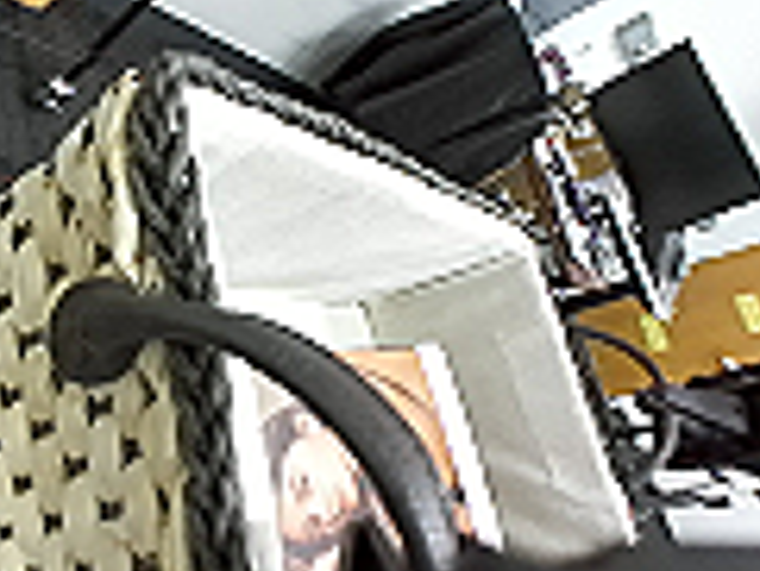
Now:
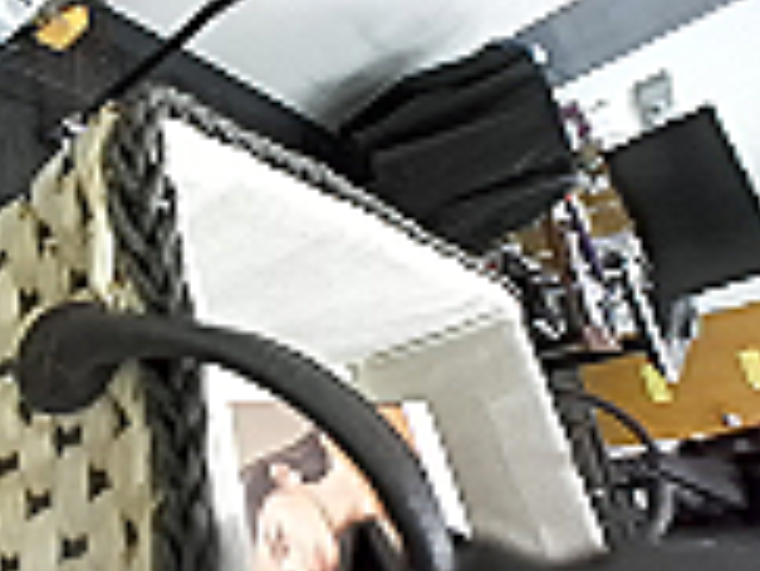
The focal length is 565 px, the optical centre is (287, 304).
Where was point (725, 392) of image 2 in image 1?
[721, 336]
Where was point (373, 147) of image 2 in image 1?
[358, 97]
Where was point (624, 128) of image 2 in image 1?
[606, 71]
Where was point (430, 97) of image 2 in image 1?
[407, 46]
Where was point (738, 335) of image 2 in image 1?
[731, 280]
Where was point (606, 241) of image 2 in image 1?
[589, 184]
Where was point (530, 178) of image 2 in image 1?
[511, 116]
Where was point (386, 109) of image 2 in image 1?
[368, 59]
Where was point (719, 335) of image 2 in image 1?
[712, 280]
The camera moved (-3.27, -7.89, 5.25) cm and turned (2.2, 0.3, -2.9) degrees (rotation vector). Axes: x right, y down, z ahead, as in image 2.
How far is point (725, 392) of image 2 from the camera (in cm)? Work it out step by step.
Match in image 1: (721, 336)
Lens distortion: small
Corrected for the turn = (721, 336) rotated by (-2.2, -0.3, 2.9) degrees = (715, 380)
Parallax in y = 380 - 392 = -12 px
Pixels from centre = 380 - 304 = 76 px
Depth = (focal length · move down - pixels from centre · move ahead) / parallax = (565 · (-7.89) - 76 · 5.25) / (-12) = (-4457.85 - 399) / (-12) = -4856.85 / (-12) = 404.7 cm
